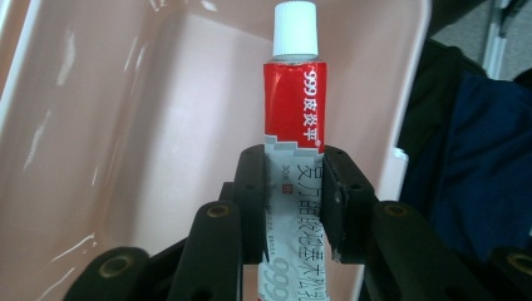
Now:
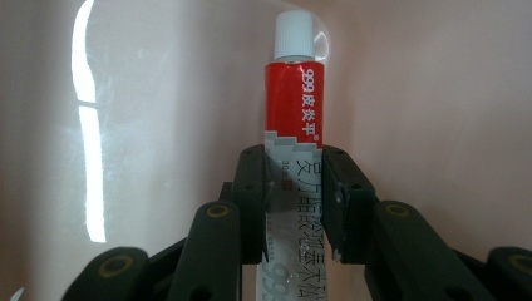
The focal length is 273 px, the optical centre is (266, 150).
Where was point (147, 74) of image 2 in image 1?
[214, 80]
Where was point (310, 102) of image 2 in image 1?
moved
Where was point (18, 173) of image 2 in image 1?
[145, 126]
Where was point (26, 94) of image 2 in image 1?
[156, 86]
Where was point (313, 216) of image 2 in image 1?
moved
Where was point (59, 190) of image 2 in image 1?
[162, 137]
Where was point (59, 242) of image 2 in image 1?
[157, 168]
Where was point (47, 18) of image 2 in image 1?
[171, 51]
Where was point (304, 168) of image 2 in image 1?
moved
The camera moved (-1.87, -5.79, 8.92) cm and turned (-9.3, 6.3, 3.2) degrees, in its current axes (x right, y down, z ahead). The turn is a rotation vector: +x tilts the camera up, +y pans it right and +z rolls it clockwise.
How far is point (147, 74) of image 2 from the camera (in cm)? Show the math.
In image 1: (214, 80)
Lens distortion: small
Without the rotation = (214, 80) rotated by (9.3, -6.3, -3.2) degrees = (172, 32)
Disparity in y = 32 - 74 = -42 px
Pixels from centre = 32 - 150 = -118 px
Depth = (focal length * move down - pixels from centre * move ahead) / disparity = (273 * (-5.79) - (-118) * 8.92) / (-42) = (-1580.67 - (-1052.56)) / (-42) = -528.11 / (-42) = 12.6 cm
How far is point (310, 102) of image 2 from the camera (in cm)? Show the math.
In image 1: it moved, so can't triangulate
Depth by eye: about 9.2 cm
